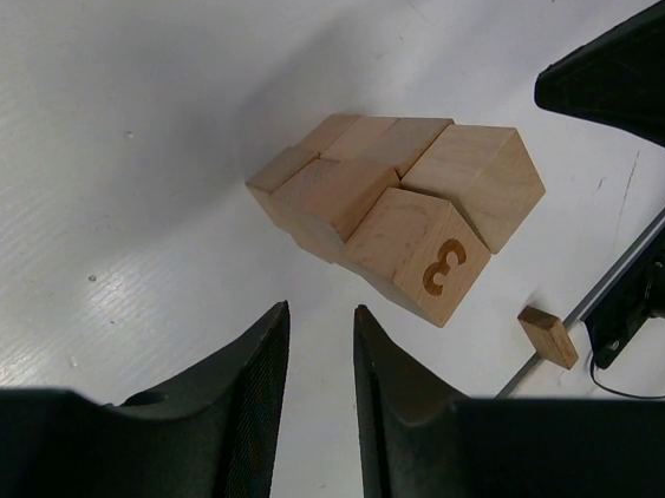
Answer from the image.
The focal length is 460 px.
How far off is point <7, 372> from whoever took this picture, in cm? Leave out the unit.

19.3

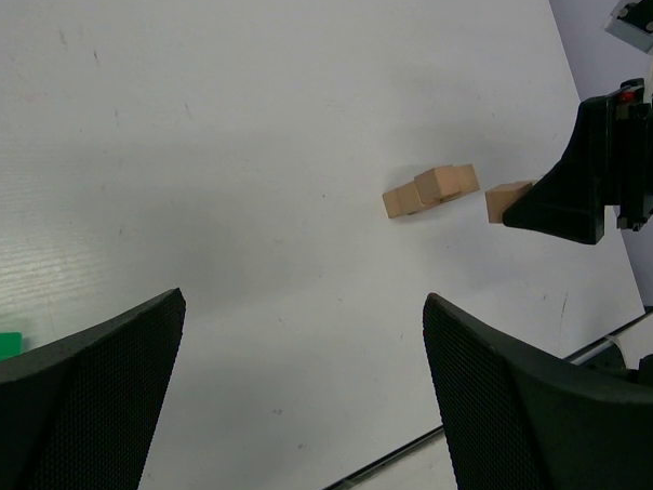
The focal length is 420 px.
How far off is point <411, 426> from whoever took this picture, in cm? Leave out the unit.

46.1

